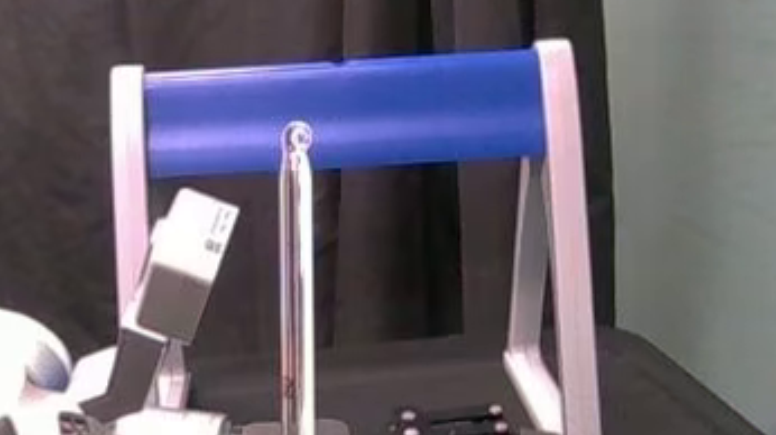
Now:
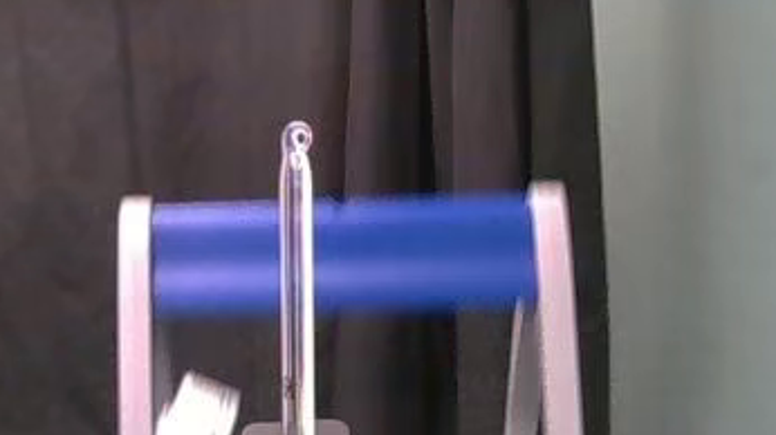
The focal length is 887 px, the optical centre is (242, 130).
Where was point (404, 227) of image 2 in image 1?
[406, 81]
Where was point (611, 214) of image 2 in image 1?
[613, 111]
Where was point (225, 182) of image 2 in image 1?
hidden
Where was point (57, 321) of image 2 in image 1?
[56, 236]
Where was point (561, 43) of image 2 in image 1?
out of view
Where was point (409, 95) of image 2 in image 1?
out of view
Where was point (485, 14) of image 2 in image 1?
out of view
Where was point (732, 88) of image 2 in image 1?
out of view
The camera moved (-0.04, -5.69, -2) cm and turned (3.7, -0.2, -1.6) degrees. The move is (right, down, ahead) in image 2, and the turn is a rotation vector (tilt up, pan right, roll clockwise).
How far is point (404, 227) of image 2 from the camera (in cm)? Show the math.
Match in image 1: (406, 81)
Lens distortion: small
Corrected for the turn = (406, 81) rotated by (-3.7, 0.2, 1.6) degrees = (409, 143)
Shift in y = 143 - 227 = -84 px
Pixels from centre = 143 - 130 = 13 px
Depth = (focal length * move down - pixels from centre * move ahead) / shift = (887 * (-5.69) - 13 * (-2)) / (-84) = (-5047.03 - (-26)) / (-84) = -5021.03 / (-84) = 59.8 cm
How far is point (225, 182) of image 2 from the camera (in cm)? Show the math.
Match in image 1: hidden, so can't triangulate
Estimated depth ≈ 129.8 cm
